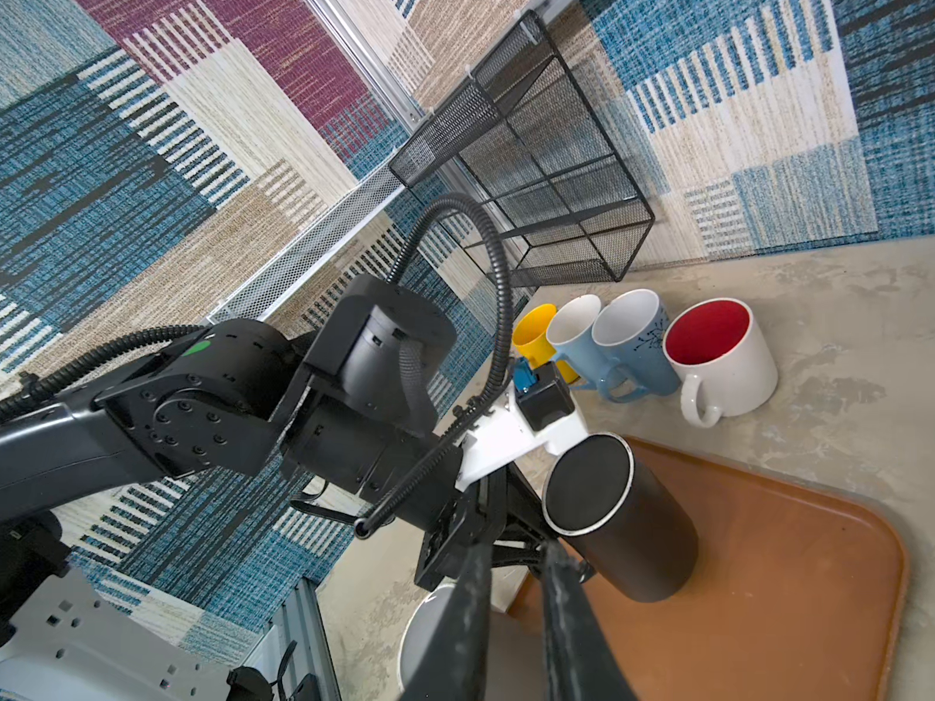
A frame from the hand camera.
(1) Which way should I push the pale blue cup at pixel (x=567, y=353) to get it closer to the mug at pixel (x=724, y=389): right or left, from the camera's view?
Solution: Right
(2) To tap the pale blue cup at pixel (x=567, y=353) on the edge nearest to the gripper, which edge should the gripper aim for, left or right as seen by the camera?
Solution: Left
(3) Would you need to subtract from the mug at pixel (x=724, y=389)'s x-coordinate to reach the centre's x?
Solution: Yes
